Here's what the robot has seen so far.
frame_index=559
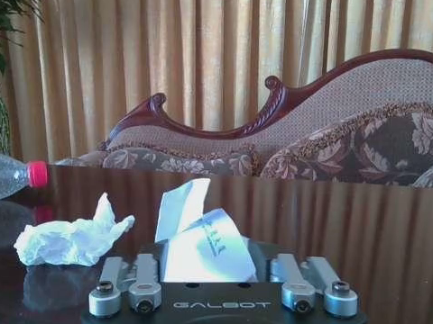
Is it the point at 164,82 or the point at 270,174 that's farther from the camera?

The point at 164,82.

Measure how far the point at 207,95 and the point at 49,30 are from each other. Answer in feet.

Around 3.9 feet.

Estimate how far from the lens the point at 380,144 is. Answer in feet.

Around 4.4 feet.

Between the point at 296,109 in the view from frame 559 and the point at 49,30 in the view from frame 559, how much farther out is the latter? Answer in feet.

Around 2.3 feet.

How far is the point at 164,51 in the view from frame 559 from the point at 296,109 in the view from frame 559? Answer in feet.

Around 3.3 feet.

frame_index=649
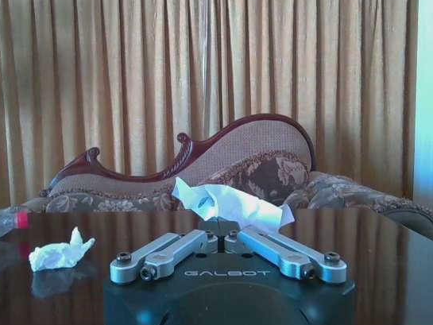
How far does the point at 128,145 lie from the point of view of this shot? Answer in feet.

Around 7.9 feet.

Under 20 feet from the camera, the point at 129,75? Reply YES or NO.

YES.

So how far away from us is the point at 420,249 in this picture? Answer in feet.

Around 1.7 feet.

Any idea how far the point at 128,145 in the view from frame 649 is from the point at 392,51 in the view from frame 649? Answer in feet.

Around 7.2 feet.

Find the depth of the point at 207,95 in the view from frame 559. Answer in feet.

Around 7.3 feet.

